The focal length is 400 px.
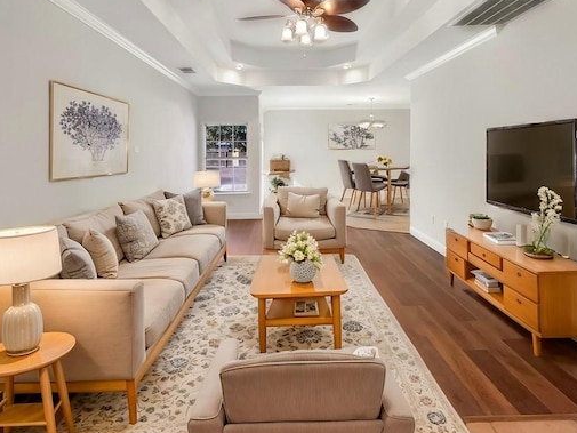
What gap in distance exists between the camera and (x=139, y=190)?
478 centimetres

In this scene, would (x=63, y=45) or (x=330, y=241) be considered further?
(x=330, y=241)

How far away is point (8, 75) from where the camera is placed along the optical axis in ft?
8.03

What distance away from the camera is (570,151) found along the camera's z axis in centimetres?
276

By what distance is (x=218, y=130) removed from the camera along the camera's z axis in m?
8.00

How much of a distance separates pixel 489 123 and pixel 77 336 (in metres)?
3.94

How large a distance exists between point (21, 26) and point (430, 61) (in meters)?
4.42

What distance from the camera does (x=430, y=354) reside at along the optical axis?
2738 millimetres

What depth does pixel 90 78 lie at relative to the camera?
3.52 meters

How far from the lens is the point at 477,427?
201 cm

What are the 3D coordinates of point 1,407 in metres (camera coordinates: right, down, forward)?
(-1.45, 0.96, 2.06)

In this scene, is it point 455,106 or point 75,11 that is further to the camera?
point 455,106

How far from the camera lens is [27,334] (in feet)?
5.95

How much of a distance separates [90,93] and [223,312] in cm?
222

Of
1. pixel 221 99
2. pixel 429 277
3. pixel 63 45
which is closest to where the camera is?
pixel 63 45

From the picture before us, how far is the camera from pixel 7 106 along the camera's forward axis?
244 centimetres

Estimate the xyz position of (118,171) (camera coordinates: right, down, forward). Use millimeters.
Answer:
(-1739, -458, 4090)

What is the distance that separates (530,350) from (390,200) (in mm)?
6146

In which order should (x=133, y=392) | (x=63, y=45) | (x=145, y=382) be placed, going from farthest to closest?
(x=63, y=45), (x=145, y=382), (x=133, y=392)

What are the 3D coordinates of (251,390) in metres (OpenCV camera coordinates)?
(-0.10, 0.47, 1.10)

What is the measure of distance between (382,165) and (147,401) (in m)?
8.33

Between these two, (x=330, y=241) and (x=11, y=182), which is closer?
(x=11, y=182)

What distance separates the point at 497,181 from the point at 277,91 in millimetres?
4885
